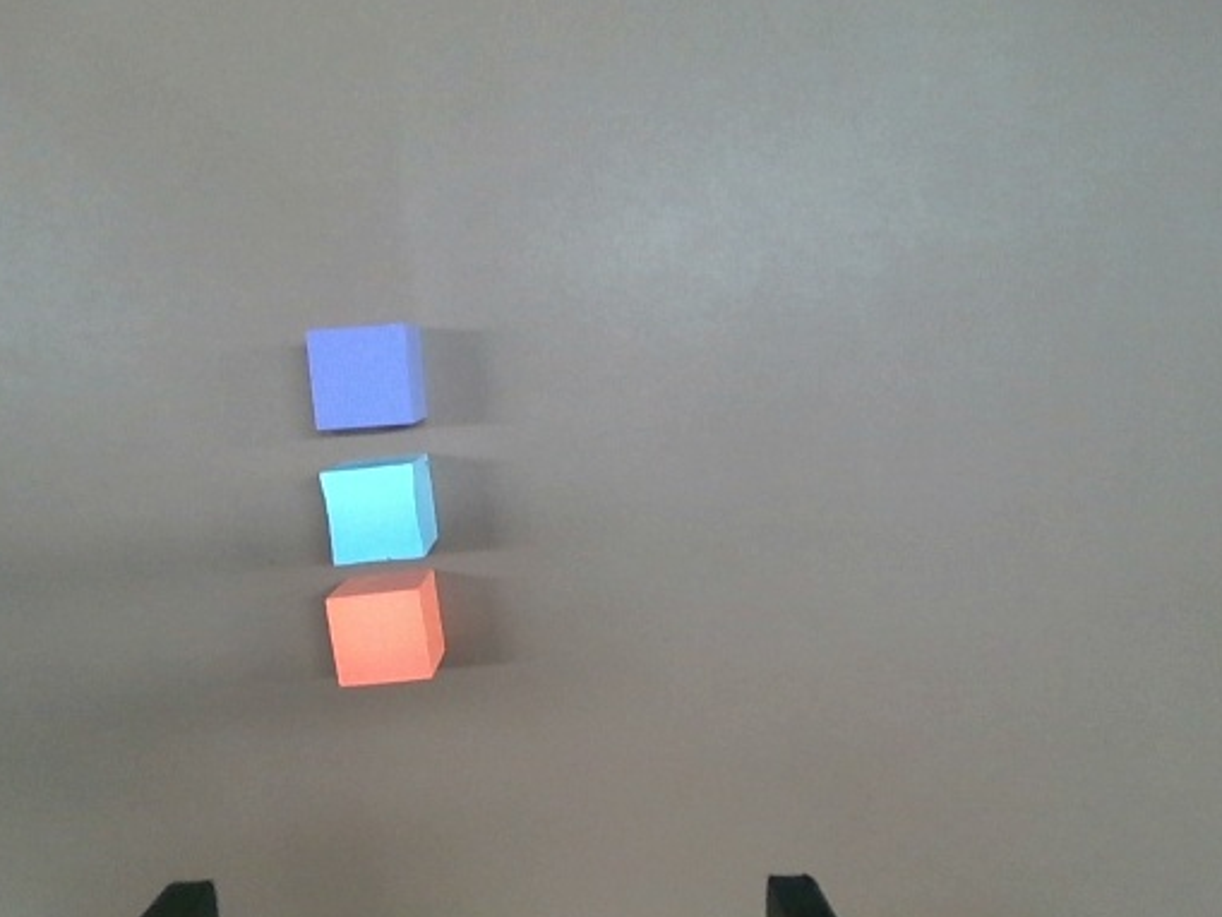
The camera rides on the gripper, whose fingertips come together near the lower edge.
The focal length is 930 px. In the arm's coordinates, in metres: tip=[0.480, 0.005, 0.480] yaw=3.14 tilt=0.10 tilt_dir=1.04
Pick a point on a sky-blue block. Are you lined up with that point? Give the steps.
Sky-blue block: at (382, 514)
Where the gripper would land: (569, 499)
Error right in the picture ≈ -0.114 m
Error up in the picture ≈ 0.001 m
Picture right, in the arm's axes = (cos(yaw), sin(yaw)) = (cos(3.14), sin(3.14)) = (-1.000, 0.002)
Picture up, in the arm's axes = (-sin(yaw), cos(yaw)) = (-0.002, -1.000)
Move = error right × picture right + error up × picture up = -0.114 × (-1.000, 0.002) + 0.001 × (-0.002, -1.000) = (0.114, -0.001) m
Goal = tip + move = (0.480, 0.005) + (0.114, -0.001) = (0.594, 0.004) m
Distance to move = √(0.114² + (-0.001)²) = 0.114 m
Lined up (within 0.02 m)? 0.114 ≥ 0.02, so no
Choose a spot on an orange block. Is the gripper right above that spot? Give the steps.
Orange block: at (382, 618)
Where the gripper would land: (569, 499)
Error right in the picture ≈ -0.118 m
Error up in the picture ≈ -0.066 m
Picture right, in the arm's axes = (cos(yaw), sin(yaw)) = (cos(3.14), sin(3.14)) = (-1.000, 0.002)
Picture up, in the arm's axes = (-sin(yaw), cos(yaw)) = (-0.002, -1.000)
Move = error right × picture right + error up × picture up = -0.118 × (-1.000, 0.002) + (-0.066) × (-0.002, -1.000) = (0.118, 0.066) m
Goal = tip + move = (0.480, 0.005) + (0.118, 0.066) = (0.598, 0.071) m
Distance to move = √(0.118² + 0.066²) = 0.135 m
Lined up (within 0.02 m)? 0.135 ≥ 0.02, so no
